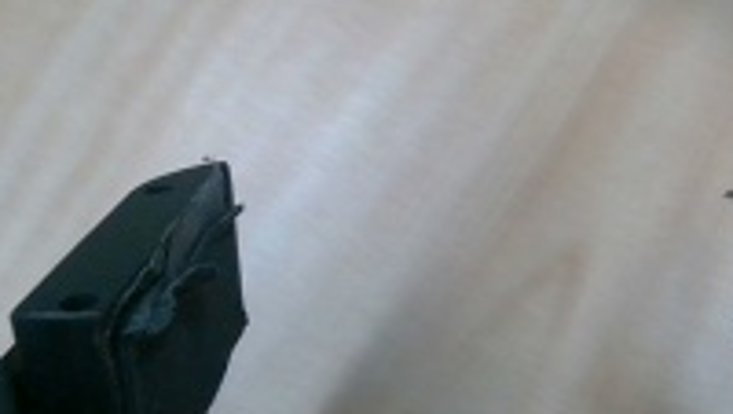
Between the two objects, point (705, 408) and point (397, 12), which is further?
point (397, 12)

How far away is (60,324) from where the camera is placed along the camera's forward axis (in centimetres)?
7.0

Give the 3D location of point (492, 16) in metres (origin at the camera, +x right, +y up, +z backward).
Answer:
(0.025, 0.037, -0.154)

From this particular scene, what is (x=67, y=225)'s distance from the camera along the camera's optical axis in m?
0.140

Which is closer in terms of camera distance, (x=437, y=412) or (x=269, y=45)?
(x=437, y=412)

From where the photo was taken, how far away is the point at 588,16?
5.96 inches

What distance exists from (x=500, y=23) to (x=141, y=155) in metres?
0.071

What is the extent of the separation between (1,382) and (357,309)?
0.207 ft

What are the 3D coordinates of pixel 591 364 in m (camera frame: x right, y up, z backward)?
(0.034, -0.024, -0.118)

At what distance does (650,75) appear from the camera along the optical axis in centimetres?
14.3

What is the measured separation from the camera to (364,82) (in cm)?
14.9

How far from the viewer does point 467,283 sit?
0.126 meters

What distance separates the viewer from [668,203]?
0.130m

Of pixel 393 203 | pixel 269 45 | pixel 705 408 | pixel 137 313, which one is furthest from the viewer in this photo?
pixel 269 45

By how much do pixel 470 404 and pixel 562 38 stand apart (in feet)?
0.240

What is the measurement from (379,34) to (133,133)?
4.9cm

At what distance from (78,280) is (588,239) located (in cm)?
8.1

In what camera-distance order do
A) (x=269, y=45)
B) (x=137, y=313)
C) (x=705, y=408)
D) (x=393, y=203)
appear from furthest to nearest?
(x=269, y=45) > (x=393, y=203) > (x=705, y=408) > (x=137, y=313)

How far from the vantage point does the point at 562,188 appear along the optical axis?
0.437 feet

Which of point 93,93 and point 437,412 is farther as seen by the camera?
point 93,93

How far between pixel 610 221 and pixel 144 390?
0.273ft

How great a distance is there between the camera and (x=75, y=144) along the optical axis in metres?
0.148

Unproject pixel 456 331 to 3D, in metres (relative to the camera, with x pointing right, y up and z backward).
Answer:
(0.014, -0.019, -0.122)
